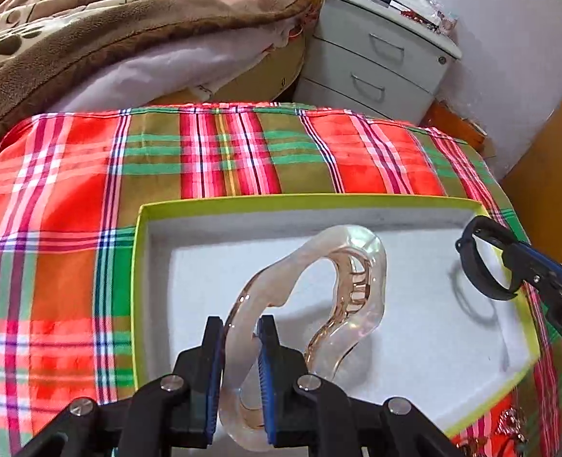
greater camera distance (the point at (390, 170), the point at (130, 21)) ... the point at (130, 21)
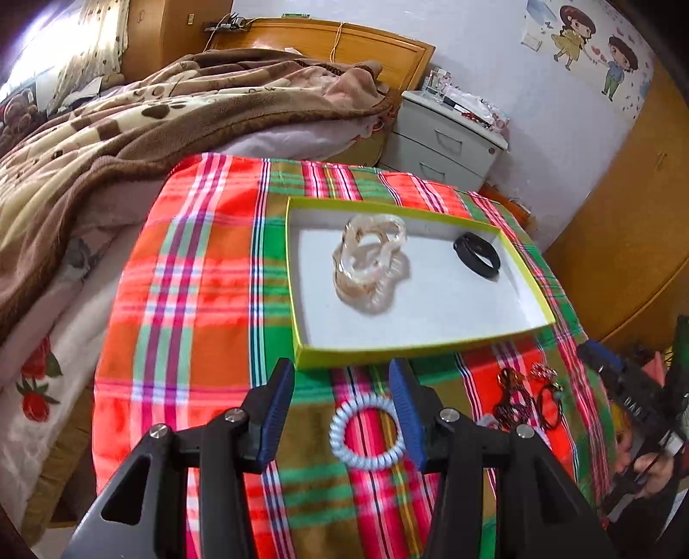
greater camera distance (the point at (445, 250), the point at (333, 452)) ... the point at (445, 250)
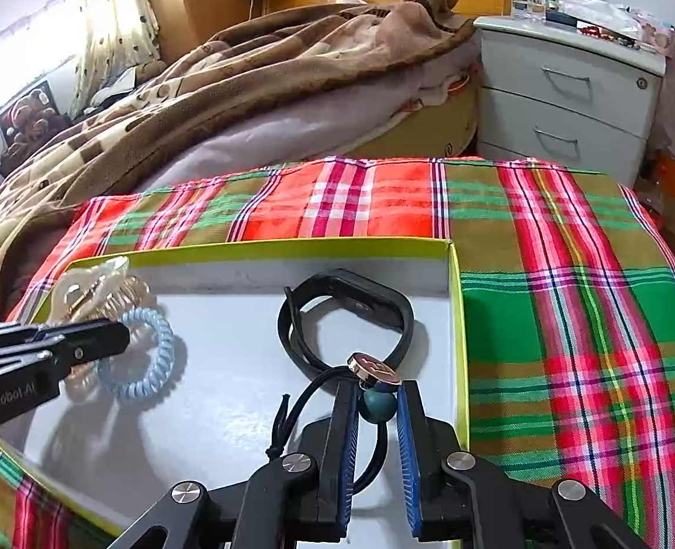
greater camera distance (the point at (107, 328), the point at (179, 79)) ... the point at (179, 79)
